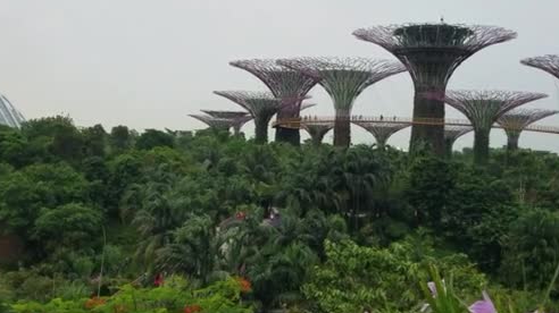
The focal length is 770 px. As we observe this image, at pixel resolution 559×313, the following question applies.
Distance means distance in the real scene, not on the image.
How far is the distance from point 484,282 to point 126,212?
21377 mm

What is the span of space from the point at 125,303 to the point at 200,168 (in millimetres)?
27427

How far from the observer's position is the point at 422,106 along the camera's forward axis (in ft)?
154

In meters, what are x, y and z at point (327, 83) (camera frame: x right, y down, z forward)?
(3.11, -4.72, 49.85)

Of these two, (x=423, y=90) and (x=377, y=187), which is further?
(x=423, y=90)

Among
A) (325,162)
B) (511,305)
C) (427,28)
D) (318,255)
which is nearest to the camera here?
(511,305)

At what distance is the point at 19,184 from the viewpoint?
2946 centimetres

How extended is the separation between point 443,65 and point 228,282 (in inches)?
1410

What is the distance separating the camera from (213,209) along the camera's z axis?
94.7ft

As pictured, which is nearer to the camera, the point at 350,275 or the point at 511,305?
the point at 511,305

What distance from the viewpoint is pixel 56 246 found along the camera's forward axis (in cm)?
2730

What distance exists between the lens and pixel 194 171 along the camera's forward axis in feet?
119

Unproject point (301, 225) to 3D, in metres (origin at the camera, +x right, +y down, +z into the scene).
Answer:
(0.70, 2.18, 24.54)

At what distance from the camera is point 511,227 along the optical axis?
27.2 m

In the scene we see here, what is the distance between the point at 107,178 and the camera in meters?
34.7

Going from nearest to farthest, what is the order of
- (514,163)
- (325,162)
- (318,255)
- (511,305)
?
(511,305), (318,255), (325,162), (514,163)

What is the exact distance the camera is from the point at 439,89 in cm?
4620

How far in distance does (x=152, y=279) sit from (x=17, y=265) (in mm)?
8565

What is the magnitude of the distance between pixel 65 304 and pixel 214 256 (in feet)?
37.8

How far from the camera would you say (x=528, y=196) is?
1633 inches

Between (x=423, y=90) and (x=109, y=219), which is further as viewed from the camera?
(x=423, y=90)

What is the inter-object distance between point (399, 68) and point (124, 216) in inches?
950

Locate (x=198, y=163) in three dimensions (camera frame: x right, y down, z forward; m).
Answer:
(-4.17, 0.38, 39.84)
